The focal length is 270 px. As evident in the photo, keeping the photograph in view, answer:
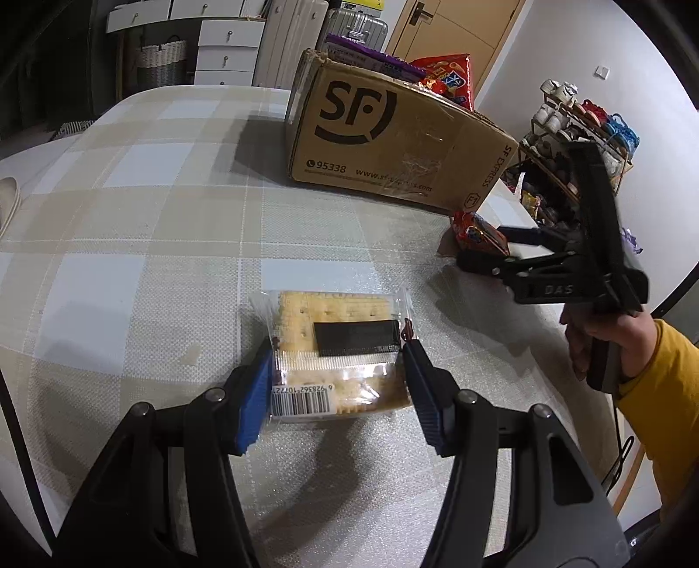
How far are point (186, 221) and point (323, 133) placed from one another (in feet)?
0.403

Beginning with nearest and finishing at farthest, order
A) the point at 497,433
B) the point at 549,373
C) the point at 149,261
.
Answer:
the point at 497,433
the point at 149,261
the point at 549,373

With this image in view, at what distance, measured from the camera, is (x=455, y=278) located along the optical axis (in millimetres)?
206

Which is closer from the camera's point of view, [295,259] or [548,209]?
[295,259]

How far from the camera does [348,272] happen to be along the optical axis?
17.0 cm

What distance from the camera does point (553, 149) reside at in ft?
4.741

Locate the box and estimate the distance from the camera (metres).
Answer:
(392,139), 0.200 metres

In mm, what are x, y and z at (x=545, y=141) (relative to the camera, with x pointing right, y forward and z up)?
(1561, 1475, 1071)

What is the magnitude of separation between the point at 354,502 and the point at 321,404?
54 mm

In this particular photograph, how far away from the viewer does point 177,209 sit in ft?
0.510

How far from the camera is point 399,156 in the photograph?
21.4 cm

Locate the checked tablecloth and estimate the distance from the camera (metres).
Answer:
(153, 245), 0.133 metres

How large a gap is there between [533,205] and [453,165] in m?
1.163

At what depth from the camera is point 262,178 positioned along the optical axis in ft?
0.664

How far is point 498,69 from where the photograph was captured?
78.96 inches

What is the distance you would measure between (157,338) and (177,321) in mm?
14

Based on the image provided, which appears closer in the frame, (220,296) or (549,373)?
(220,296)

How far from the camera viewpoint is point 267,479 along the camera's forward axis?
87 millimetres

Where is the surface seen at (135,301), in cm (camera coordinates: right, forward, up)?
(-11.3, 10.9, -1.3)

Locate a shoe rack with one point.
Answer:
(581, 126)
